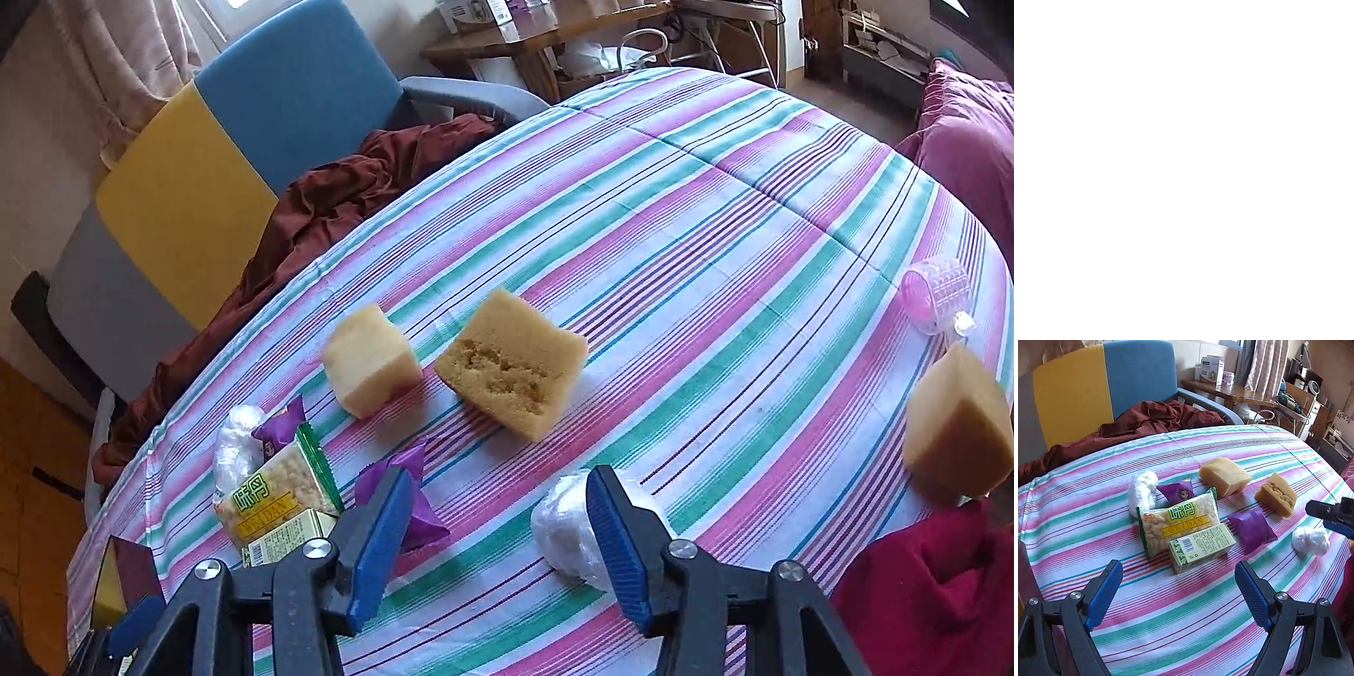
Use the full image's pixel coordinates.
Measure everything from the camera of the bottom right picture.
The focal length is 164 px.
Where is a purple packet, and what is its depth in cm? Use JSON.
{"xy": [1177, 493], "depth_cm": 21.7}
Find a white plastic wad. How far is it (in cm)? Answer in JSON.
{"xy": [1142, 492], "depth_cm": 20.5}
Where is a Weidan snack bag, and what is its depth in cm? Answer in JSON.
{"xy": [1179, 524], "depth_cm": 18.6}
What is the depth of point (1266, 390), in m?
1.020
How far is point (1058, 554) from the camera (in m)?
0.177
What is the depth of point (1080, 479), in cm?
26.1
